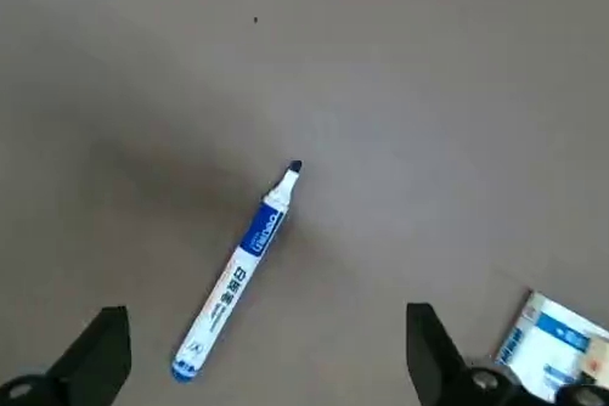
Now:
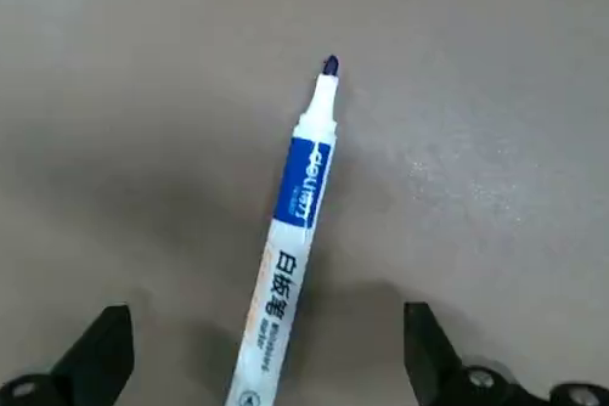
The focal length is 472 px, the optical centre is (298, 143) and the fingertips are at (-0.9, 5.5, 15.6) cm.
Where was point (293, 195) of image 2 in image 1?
[254, 237]
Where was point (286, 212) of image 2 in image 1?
[247, 245]
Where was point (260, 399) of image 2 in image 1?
[204, 347]
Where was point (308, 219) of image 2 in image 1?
[259, 252]
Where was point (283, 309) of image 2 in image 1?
[231, 299]
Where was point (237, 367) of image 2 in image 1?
[193, 327]
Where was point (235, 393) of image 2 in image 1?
[188, 341]
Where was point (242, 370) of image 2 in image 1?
[197, 329]
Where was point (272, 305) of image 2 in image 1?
[226, 296]
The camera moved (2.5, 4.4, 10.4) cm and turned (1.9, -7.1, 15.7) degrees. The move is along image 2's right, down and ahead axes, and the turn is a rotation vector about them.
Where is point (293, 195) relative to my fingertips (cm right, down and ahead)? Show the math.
Match in image 1: (254, 237)
Lens distortion: small
Without the rotation = (254, 237) rotated by (-1.9, 7.1, -15.7) degrees = (341, 254)
Shift in y = 254 - 195 = 59 px
Pixels from centre = 254 - 143 = 111 px
Depth = (focal length × move down - pixels from centre × move ahead) / shift = (472 × 4.4 - 111 × 10.4) / 59 = (2076.8 - 1154.4) / 59 = 922.4 / 59 = 15.6 cm
Right of the camera = (x - centre x) × depth / focal length = (293 - 298) × 15.6 / 472 = -0.2 cm
Down from the camera = (y - centre y) × depth / focal length = (195 - 143) × 15.6 / 472 = 1.7 cm
From the fingertips = (right, down, depth) - fingertips = (-0.2, 1.7, 15.6) - (-0.9, 5.5, 15.6) = (0.7, -3.8, 0.0) cm
Would closing now pinch that exact spot? no
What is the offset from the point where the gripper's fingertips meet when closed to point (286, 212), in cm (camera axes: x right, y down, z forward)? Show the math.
Match in image 1: (247, 245)
Lens distortion: small
Without the rotation = (247, 245) rotated by (-1.9, 7.1, -15.7) degrees = (337, 263)
Shift in x = 337 - 286 = 51 px
Pixels from centre = 337 - 298 = 39 px
Depth = (focal length × move right - pixels from centre × move ahead) / shift = (472 × 2.5 - 39 × 10.4) / 51 = (1180 - 405.6) / 51 = 774.4 / 51 = 15.2 cm
Right of the camera = (x - centre x) × depth / focal length = (286 - 298) × 15.2 / 472 = -0.4 cm
Down from the camera = (y - centre y) × depth / focal length = (212 - 143) × 15.2 / 472 = 2.2 cm
From the fingertips = (right, down, depth) - fingertips = (-0.4, 2.2, 15.2) - (-0.9, 5.5, 15.6) = (0.5, -3.3, -0.4) cm
Would closing now pinch that exact spot? no
